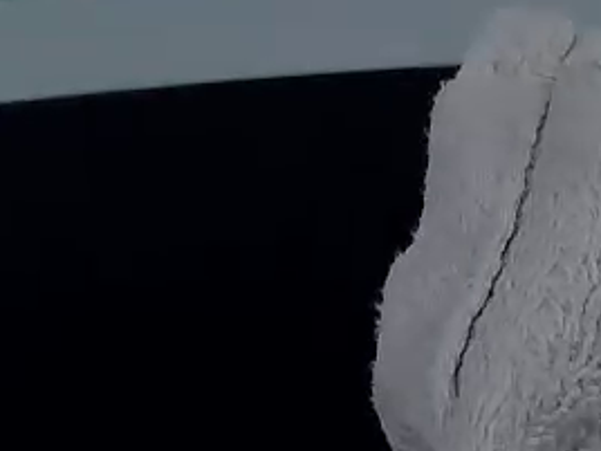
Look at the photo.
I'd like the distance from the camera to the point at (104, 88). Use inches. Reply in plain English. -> Roughly 26.5 inches from the viewpoint.
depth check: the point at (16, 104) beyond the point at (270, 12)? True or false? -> false
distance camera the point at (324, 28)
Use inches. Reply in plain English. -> 30.0 inches or so.
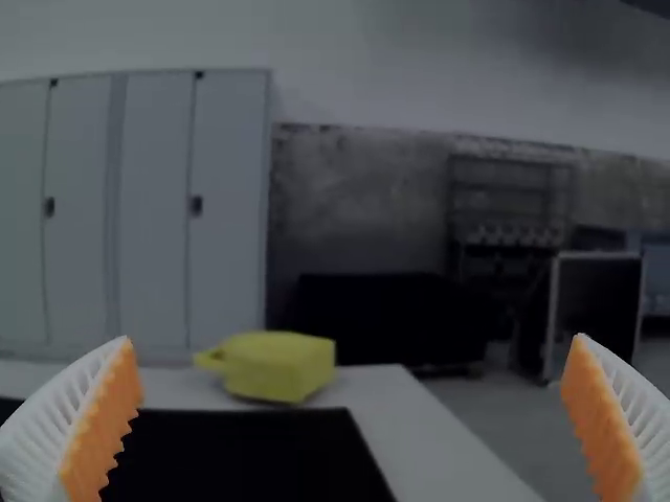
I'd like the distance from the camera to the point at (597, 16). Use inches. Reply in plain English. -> Roughly 162.8 inches from the viewpoint.
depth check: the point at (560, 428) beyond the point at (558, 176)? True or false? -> false
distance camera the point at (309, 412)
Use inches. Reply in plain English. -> 35.7 inches or so.
